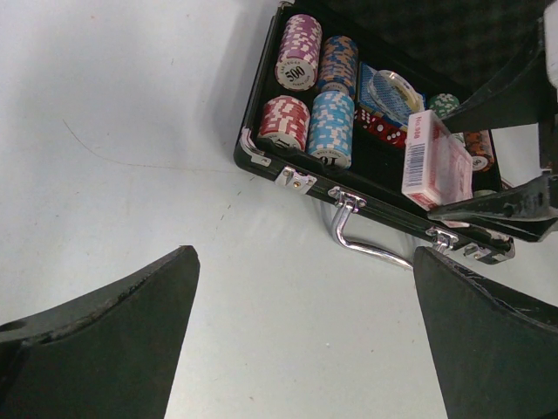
> So which is further, the surface at [531, 278] or the surface at [363, 360]?
the surface at [531, 278]
> Which of the surface at [540, 217] or the surface at [433, 308] is the shorter distance from the camera?
the surface at [433, 308]
> Estimate the camera's range to the surface at [234, 366]. Measure in centimeters.
about 24.4 centimetres
> From where this photo was taken, how far away is the surface at [381, 223] (centimeters)?
about 33.5 centimetres
> What is the direct line distance between the surface at [540, 217] and the surface at [381, 223] (centimeters)?
about 15.5 centimetres
> does the surface at [150, 186] sit further than 60 centimetres away from the lens
no
> Distance, the surface at [531, 278] to the surface at [363, 360] (centimeters)?
about 26.4 centimetres
